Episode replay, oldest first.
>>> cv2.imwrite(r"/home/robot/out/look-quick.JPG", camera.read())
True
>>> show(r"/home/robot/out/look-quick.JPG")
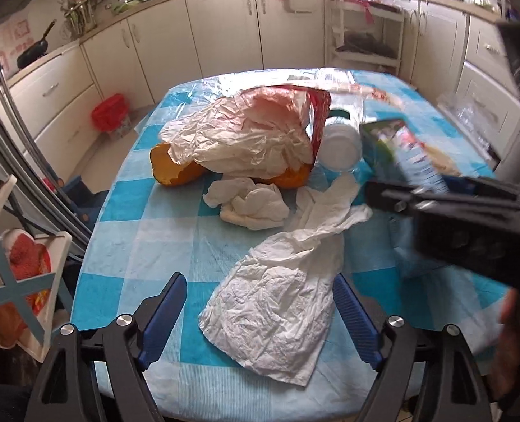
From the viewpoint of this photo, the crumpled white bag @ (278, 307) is 11.1 centimeters away.
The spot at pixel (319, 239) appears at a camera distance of 13.3 centimeters.
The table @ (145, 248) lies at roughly 16.0 centimeters from the camera.
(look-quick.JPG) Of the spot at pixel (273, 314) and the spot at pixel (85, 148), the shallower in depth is the spot at pixel (273, 314).
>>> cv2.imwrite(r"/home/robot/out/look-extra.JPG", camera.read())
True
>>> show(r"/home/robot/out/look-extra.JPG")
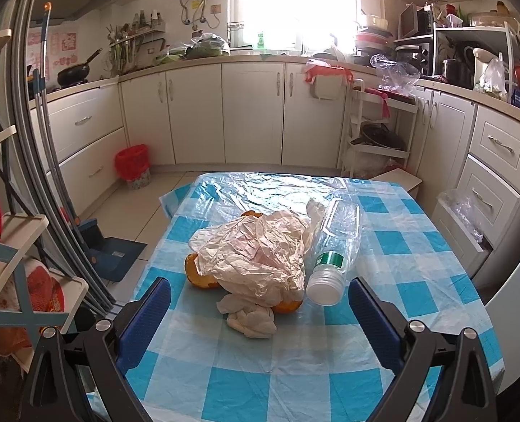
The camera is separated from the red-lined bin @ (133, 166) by 124.0 centimeters.
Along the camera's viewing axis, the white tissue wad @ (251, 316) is 20.2 centimeters out.
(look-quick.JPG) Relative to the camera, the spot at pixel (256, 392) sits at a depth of 9.3 centimeters.
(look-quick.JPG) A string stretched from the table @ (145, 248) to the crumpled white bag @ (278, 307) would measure 11.6 centimeters.
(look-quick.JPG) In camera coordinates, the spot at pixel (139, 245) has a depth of 16.3 centimeters.
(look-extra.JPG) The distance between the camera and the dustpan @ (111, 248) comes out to 83.5 centimeters.
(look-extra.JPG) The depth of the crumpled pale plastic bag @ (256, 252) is 24.6 centimeters.
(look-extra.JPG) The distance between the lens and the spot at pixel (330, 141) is 129.0 centimeters.
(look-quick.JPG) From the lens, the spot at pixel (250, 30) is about 91.8 centimeters away.
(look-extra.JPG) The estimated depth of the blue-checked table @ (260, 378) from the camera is 16.0 centimeters.
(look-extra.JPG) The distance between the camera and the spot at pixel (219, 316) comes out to 21.7 centimeters.
